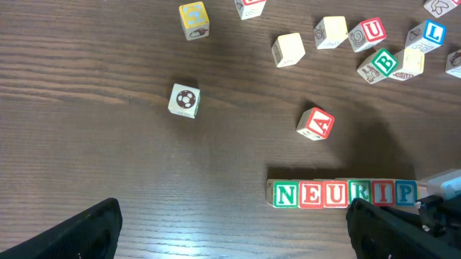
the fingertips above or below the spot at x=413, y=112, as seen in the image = Below.
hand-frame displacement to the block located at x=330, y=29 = Right 4.9 inches, up 2.2 inches and forward 10.0 inches.
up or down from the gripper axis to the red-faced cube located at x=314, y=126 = Down.
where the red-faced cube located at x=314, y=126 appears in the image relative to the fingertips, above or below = Above.
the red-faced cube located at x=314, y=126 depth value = 10.9 inches.
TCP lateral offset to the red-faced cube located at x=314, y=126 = Right 3.8 inches.
